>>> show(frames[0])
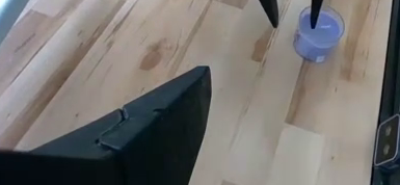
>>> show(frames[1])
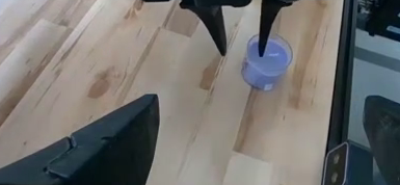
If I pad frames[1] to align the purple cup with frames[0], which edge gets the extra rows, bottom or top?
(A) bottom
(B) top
(A) bottom
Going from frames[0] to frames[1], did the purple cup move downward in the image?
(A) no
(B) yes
(B) yes
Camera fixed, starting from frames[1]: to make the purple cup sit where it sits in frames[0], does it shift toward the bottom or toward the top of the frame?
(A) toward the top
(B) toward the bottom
(A) toward the top
